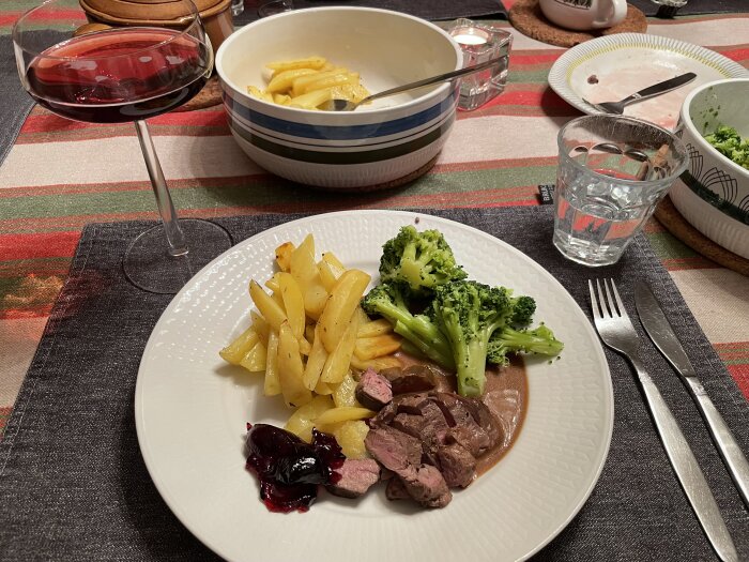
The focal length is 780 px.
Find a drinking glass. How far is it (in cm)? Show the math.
Position in the image: (610, 183)
Opposite edges: (570, 259), (643, 121)
Size in pixels = √((643 − 570)² + (259 − 121)²) = 156 px
True size ≈ 10.8 cm
Distance = focal length × true size ÷ size in pixels = 780 × 10.8 ÷ 156 = 54.0 cm
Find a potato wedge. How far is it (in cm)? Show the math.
Position in the image: (291, 368)
Opposite edges: (284, 321), (296, 407)
Size in pixels = √((296 − 284)² + (407 − 321)²) = 87 px
True size ≈ 4.8 cm
Distance = focal length × true size ÷ size in pixels = 780 × 4.8 ÷ 87 = 43.0 cm
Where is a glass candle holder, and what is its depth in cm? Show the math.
Position in the image: (478, 54)
Opposite edges: (480, 24), (482, 105)
Size in pixels = √((482 − 480)² + (105 − 24)²) = 81 px
True size ≈ 7.3 cm
Distance = focal length × true size ÷ size in pixels = 780 × 7.3 ÷ 81 = 70.3 cm
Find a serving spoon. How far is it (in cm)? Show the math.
Position in the image: (410, 86)
Opposite edges: (320, 107), (506, 56)
Size in pixels = √((506 − 320)² + (107 − 56)²) = 193 px
True size ≈ 15.2 cm
Distance = focal length × true size ÷ size in pixels = 780 × 15.2 ÷ 193 = 61.4 cm
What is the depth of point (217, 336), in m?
0.464
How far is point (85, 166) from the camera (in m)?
0.620
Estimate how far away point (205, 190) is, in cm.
60.4
